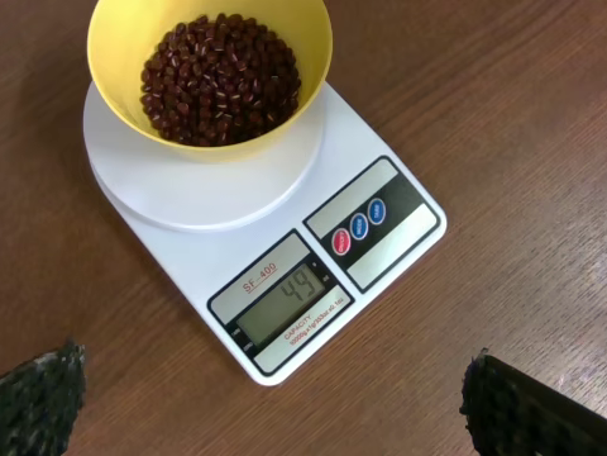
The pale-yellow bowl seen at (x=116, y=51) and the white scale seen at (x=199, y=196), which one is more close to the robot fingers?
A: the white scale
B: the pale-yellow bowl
A
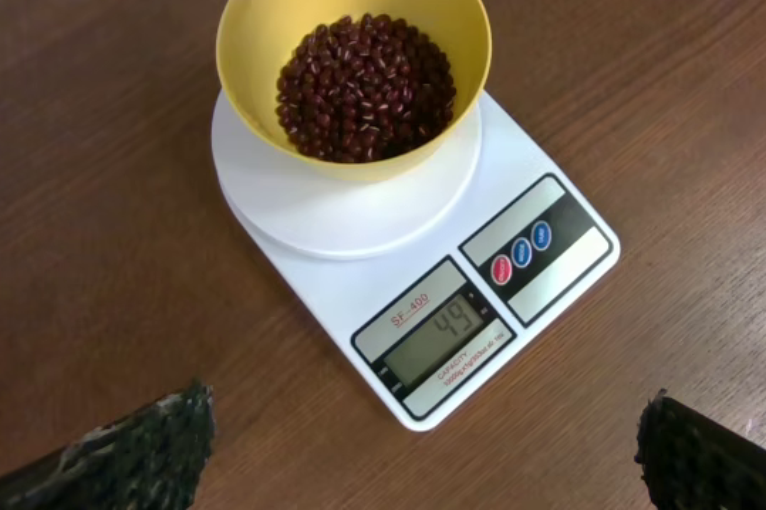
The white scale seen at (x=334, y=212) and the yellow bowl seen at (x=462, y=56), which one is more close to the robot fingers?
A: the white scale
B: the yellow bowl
A
